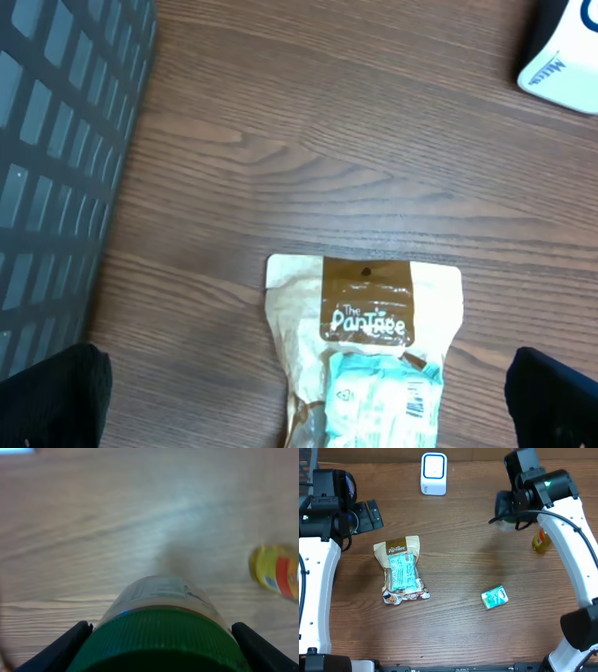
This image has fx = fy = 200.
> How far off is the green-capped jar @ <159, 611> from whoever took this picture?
about 7.1 centimetres
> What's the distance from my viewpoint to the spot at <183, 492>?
about 29.1 centimetres
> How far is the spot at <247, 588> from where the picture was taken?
about 28.8 centimetres
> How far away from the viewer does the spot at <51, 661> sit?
about 6.4 centimetres
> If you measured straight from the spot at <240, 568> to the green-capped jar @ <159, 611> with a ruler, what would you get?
about 25.3 centimetres
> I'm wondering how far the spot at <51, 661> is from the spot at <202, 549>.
about 25.7 centimetres
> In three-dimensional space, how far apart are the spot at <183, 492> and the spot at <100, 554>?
about 15.5 centimetres
